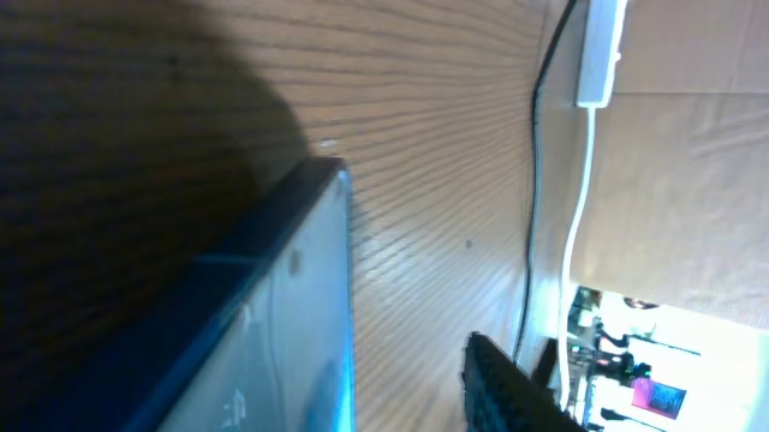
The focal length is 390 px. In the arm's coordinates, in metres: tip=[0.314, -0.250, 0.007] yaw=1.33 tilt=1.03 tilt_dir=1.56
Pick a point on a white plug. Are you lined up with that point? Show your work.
White plug: at (604, 48)
Where the gripper would land, going straight down: (352, 342)
Error right in the image ~ 0.362 m
Error up in the image ~ 0.117 m
Image right, in the arm's axes = (cos(yaw), sin(yaw)) = (cos(1.33), sin(1.33)) = (0.238, 0.971)
Image up, in the arm's axes = (-sin(yaw), cos(yaw)) = (-0.971, 0.238)
Move = error right * image right + error up * image up = 0.362 * (0.238, 0.971) + 0.117 * (-0.971, 0.238) = (-0.027, 0.379) m
Target = tip + move = (0.314, -0.250) + (-0.027, 0.379) = (0.287, 0.129) m
Distance to move = sqrt((-0.027)**2 + 0.379**2) = 0.380 m
Lined up (within 0.02 m)? 0.380 >= 0.02, so no
